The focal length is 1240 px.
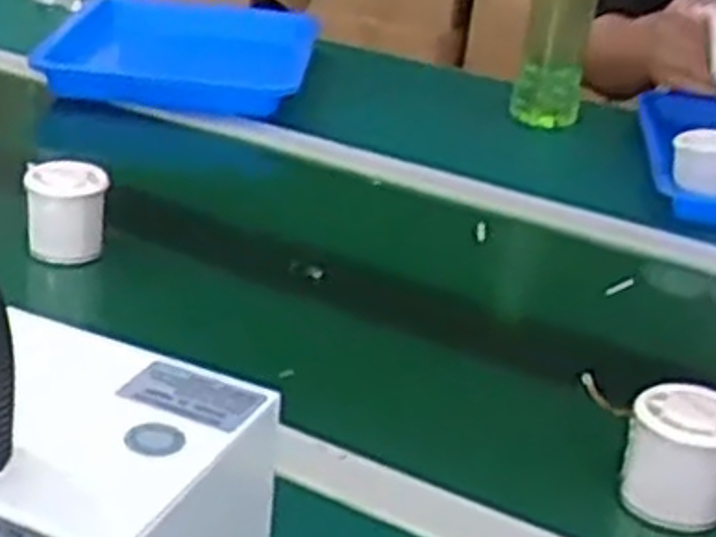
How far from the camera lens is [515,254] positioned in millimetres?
1021

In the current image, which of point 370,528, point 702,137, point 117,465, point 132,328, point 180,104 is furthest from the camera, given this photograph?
point 180,104

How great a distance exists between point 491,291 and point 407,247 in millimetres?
92

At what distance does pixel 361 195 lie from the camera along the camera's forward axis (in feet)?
3.694

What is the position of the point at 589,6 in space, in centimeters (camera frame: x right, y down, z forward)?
(21.4, -24.4, 119.4)

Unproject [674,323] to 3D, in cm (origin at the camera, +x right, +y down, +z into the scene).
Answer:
(24.2, 4.2, 97.7)

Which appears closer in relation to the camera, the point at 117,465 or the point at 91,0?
the point at 117,465

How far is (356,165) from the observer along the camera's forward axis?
3.690 feet

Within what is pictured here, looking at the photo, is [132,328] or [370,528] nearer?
[370,528]

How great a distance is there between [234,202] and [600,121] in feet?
1.217

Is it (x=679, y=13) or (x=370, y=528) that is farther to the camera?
(x=679, y=13)

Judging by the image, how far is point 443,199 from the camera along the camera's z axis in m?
1.056

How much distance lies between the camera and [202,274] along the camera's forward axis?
84.0 cm

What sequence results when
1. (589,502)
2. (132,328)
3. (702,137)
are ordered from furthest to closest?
1. (702,137)
2. (132,328)
3. (589,502)

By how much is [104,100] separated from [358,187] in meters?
0.288

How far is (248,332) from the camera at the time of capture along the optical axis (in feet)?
2.651

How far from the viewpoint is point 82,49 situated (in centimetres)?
143.1

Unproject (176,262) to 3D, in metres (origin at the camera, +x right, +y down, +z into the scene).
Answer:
(-0.126, -0.005, 0.857)

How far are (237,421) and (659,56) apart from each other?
93.5 cm

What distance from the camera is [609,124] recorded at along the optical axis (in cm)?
123.8

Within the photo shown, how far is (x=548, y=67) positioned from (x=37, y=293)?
23.26 inches

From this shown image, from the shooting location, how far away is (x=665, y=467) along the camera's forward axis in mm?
634

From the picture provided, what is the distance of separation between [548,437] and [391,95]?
2.530ft
